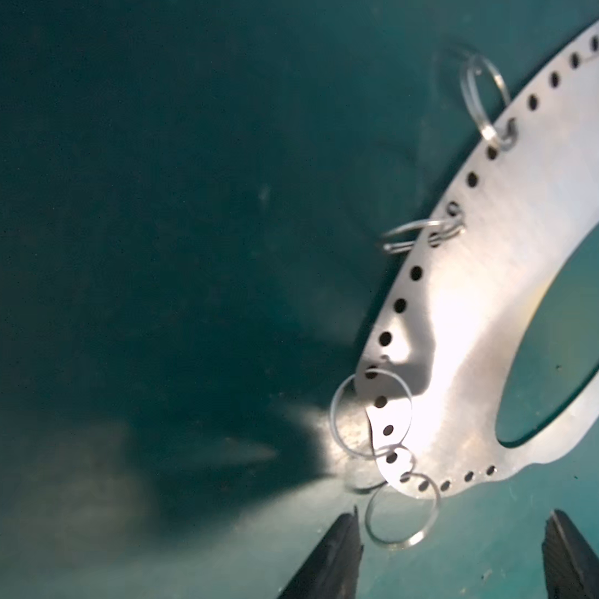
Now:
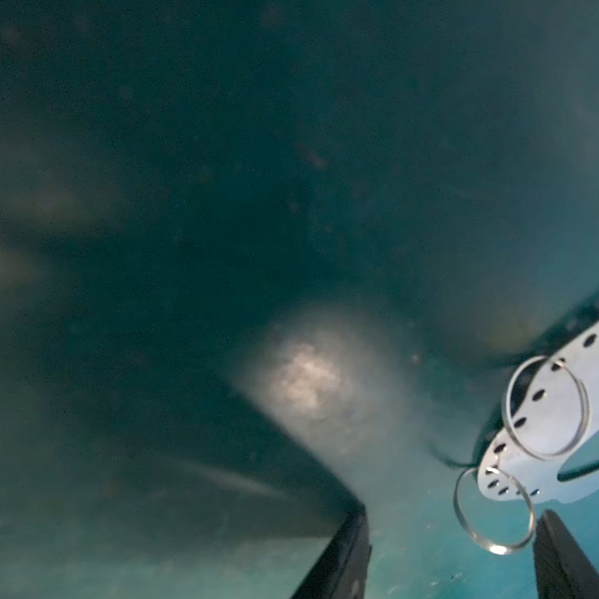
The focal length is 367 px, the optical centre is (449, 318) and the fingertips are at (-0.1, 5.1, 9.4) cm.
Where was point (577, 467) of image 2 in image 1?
[532, 425]
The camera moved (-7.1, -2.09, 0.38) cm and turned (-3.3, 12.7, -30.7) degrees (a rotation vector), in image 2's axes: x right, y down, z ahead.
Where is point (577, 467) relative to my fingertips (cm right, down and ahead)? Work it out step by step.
Same point in image 1: (532, 425)
Lens distortion: small
Without the rotation = (532, 425) rotated by (3.3, -12.7, 30.7) degrees = (394, 408)
Shift in x = 394 − 577 = -183 px
Pixels from centre = 394 − 449 = -55 px
Depth = (focal length × move right − pixels from centre × move ahead) / shift = (367 × (-7.1) − (-55) × 0.38) / (-183) = (-2605.7 − (-20.9)) / (-183) = -2584.8 / (-183) = 14.1 cm
Right of the camera ≈ 4.9 cm
Down from the camera ≈ 5.4 cm
Offset = (right, down, depth) − fingertips = (4.9, 5.4, 14.1) − (-0.1, 5.1, 9.4) = (5.0, 0.3, 4.7) cm
Between the fingers? no
